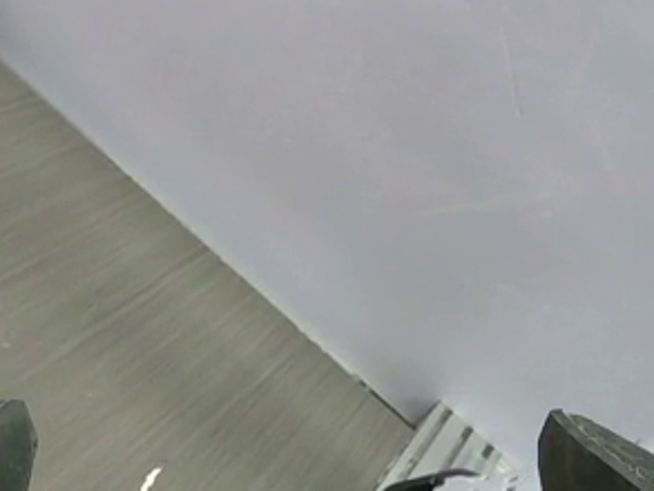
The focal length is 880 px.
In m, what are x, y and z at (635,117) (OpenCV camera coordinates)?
(0.262, -0.108, 0.766)

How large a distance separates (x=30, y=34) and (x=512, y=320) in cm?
63.2

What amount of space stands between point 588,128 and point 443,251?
7.35 inches

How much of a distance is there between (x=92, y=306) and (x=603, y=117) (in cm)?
48.6

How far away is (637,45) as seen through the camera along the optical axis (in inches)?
29.39

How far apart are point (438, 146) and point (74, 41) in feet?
1.44

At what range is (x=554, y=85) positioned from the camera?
0.79 metres

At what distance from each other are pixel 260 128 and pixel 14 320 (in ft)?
1.08

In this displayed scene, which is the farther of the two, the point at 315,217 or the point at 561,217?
the point at 315,217

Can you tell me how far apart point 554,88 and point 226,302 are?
37.8 centimetres

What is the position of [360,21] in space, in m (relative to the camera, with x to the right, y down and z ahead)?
(0.031, -0.209, 0.843)

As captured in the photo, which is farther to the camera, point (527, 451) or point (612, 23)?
point (527, 451)

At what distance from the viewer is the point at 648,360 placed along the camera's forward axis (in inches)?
32.95

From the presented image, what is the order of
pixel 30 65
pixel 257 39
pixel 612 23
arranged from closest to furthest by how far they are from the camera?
1. pixel 612 23
2. pixel 257 39
3. pixel 30 65

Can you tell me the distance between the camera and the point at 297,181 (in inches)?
36.73

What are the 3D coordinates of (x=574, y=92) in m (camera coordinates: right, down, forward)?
(0.214, -0.131, 0.781)

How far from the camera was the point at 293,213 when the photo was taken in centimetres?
94.9

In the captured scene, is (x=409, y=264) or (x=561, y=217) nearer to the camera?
(x=561, y=217)

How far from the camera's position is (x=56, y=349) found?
2.441 feet

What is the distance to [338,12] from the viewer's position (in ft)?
2.79

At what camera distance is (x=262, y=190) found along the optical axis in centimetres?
95.6

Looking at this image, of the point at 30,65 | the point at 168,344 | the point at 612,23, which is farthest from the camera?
the point at 30,65

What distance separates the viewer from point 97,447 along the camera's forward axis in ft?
2.28
